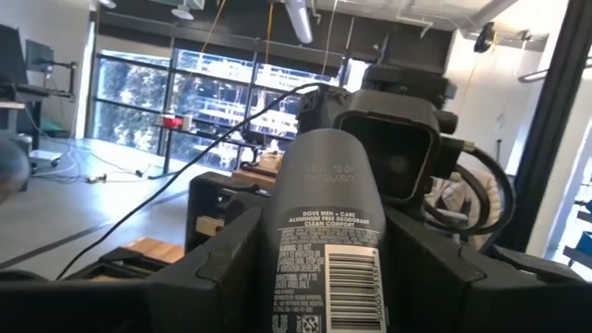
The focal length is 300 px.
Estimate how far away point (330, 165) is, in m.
0.098
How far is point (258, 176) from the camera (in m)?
1.893
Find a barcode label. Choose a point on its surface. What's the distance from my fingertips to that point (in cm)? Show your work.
Where the fingertips would meet: at (325, 221), depth ≈ 11.0 cm
Barcode label: at (352, 278), depth ≈ 7.3 cm
Ahead = object depth − fingertip depth = 7.3 − 11.0 = -3.7 cm
Right of the fingertips ≈ 0.3 cm
Down from the fingertips ≈ 0.8 cm
Straight-line distance = √(ahead² + right² + down²) = √((-3.7)² + 0.3² + 0.8²) = 3.8 cm
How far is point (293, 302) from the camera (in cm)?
7.1
